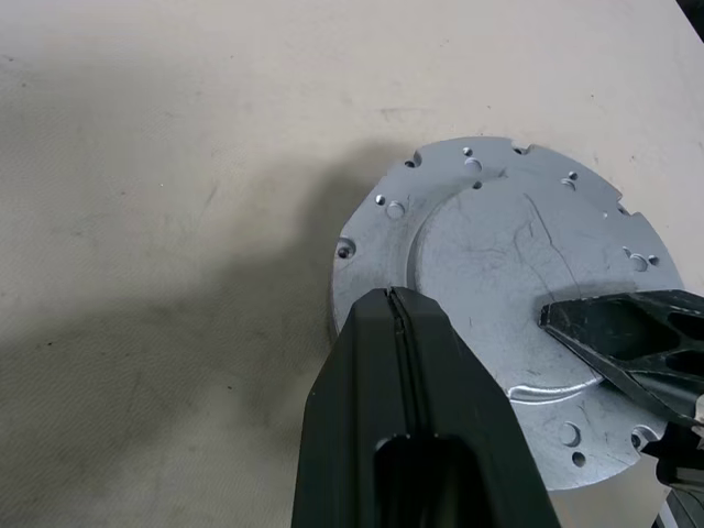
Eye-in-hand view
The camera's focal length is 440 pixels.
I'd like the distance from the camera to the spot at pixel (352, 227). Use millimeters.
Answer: 114 mm
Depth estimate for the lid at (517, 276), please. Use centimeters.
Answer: 11.0 cm
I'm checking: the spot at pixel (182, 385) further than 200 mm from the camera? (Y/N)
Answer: N
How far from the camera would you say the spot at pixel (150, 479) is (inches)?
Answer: 4.0 in
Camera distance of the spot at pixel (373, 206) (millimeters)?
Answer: 117 mm
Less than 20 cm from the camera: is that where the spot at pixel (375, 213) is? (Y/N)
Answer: Y
